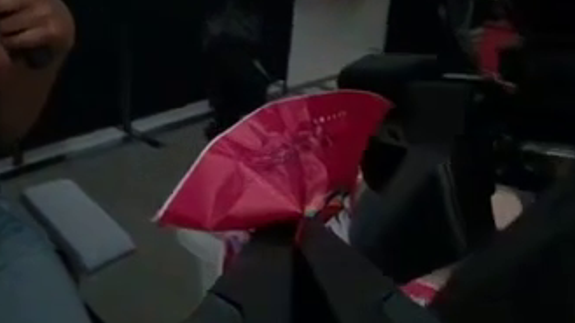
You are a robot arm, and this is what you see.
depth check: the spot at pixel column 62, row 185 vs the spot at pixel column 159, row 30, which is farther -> The spot at pixel column 159, row 30.
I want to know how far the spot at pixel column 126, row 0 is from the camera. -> 2.48 meters.
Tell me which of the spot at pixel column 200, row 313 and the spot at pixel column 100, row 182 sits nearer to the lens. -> The spot at pixel column 200, row 313.
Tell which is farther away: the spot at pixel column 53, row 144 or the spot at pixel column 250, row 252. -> The spot at pixel column 53, row 144.
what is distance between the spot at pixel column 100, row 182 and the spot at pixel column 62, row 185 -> 1.35 meters.
